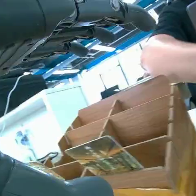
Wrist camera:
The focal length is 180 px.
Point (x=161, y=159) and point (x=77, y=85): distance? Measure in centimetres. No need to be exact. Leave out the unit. 59
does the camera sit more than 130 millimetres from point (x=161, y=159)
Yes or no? Yes.
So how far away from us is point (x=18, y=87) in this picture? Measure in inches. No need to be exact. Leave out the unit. 29
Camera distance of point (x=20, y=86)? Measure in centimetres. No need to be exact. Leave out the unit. 73
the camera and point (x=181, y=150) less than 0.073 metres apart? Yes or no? No.
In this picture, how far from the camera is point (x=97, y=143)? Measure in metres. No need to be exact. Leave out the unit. 0.15
